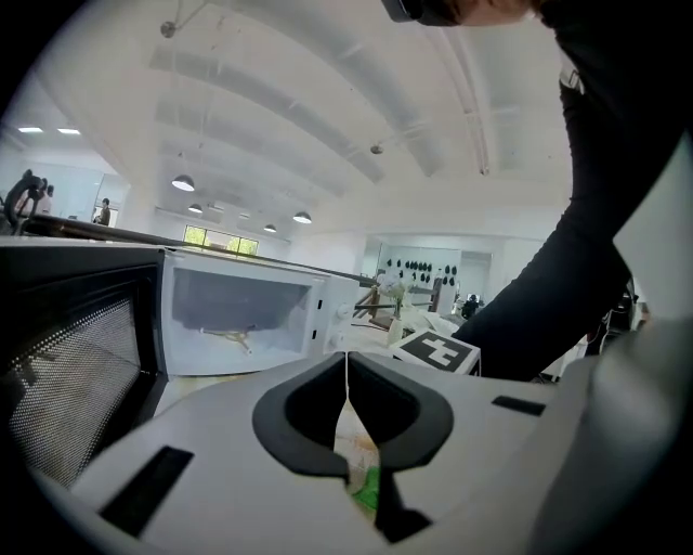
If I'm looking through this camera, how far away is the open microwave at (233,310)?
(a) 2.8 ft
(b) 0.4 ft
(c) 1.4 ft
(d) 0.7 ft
(c)

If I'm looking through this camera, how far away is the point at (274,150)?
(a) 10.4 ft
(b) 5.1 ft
(a)

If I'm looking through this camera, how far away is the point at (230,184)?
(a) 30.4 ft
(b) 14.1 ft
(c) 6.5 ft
(b)

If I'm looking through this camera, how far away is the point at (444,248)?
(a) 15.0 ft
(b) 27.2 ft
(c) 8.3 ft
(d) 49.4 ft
(a)

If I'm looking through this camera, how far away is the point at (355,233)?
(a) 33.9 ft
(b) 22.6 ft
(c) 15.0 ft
(c)

